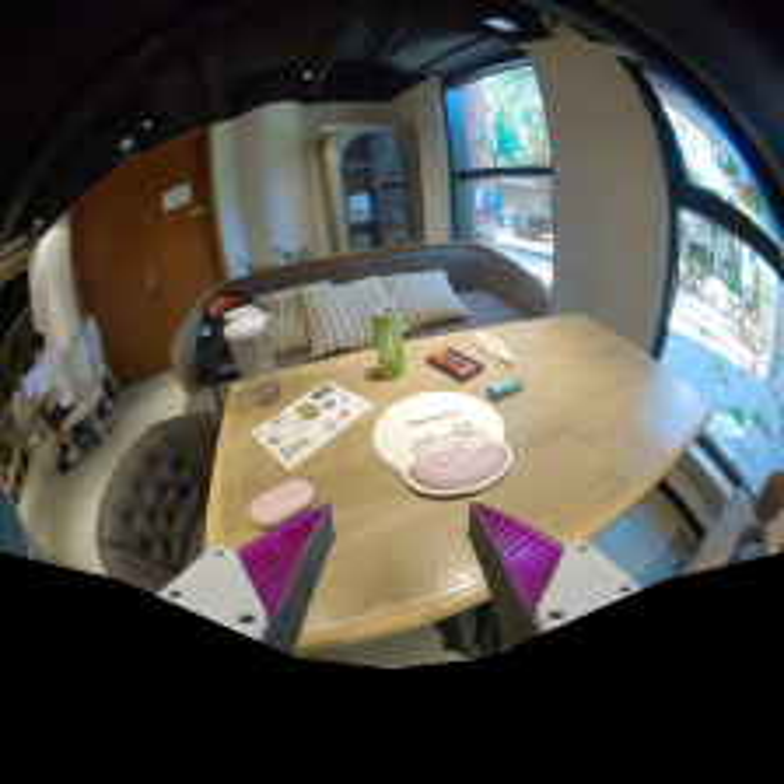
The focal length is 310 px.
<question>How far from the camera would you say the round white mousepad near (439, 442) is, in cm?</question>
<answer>I'd say 50.0cm.</answer>
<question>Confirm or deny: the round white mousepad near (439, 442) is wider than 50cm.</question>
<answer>No</answer>
